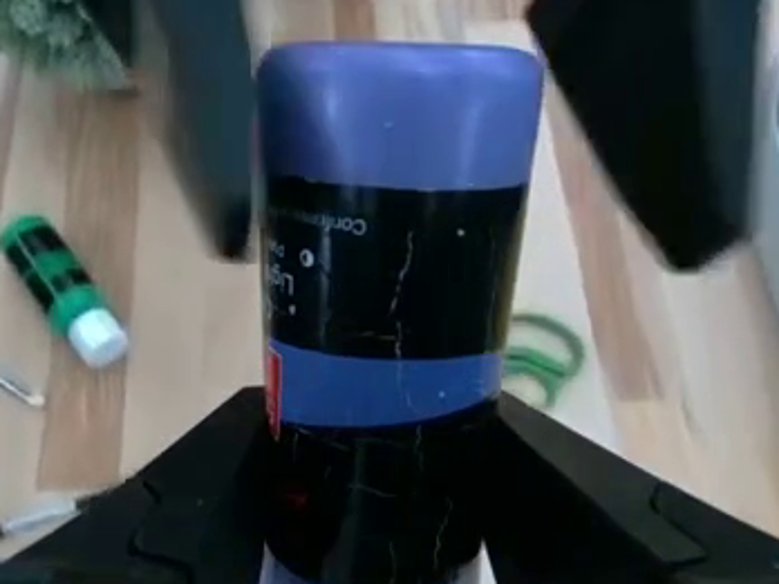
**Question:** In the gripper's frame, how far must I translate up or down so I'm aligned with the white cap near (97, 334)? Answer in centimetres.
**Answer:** 10.3 centimetres down

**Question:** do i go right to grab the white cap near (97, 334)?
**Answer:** no

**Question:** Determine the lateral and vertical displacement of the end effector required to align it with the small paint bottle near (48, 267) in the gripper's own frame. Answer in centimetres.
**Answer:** 15.6 centimetres left / 7.4 centimetres down

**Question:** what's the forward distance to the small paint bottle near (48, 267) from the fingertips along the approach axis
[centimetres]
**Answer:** 29.2 centimetres

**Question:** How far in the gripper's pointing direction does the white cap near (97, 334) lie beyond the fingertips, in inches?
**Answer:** 10.4 inches

